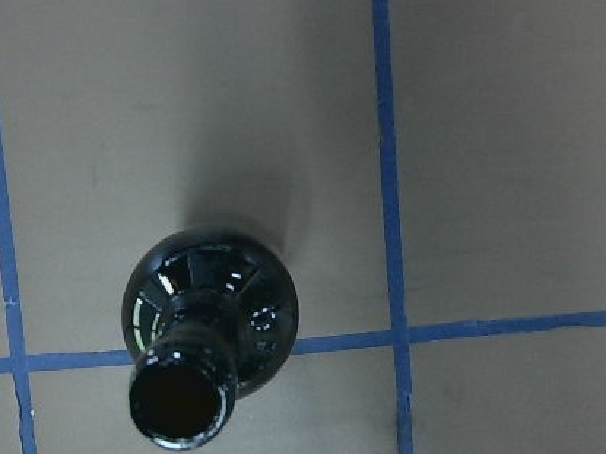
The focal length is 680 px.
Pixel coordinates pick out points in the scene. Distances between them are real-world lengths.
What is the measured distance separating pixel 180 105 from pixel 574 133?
0.797ft

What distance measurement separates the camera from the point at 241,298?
0.259 meters

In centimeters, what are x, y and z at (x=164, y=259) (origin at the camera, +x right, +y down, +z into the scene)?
(-5.4, 1.3, 26.2)

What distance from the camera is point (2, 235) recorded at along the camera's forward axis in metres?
0.408

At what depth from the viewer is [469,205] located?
1.405ft

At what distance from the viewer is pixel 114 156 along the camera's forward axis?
0.409 m

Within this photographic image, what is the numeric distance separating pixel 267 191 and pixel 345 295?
82 millimetres

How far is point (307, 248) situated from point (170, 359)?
24.2 cm

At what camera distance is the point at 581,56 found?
1.397ft

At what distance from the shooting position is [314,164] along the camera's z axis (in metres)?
0.419

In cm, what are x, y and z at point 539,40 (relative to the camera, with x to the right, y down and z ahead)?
(14.3, -11.3, 42.3)

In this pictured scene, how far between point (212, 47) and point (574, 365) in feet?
0.997

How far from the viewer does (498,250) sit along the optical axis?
432 mm

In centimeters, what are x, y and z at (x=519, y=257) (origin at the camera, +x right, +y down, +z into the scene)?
(13.5, 1.9, 43.4)

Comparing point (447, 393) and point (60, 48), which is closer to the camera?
point (60, 48)

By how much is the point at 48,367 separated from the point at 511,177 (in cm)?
31.4

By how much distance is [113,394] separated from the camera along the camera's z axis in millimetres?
422

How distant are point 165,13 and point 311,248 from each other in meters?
0.168

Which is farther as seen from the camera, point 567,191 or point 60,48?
point 567,191

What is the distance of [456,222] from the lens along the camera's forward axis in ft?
1.406
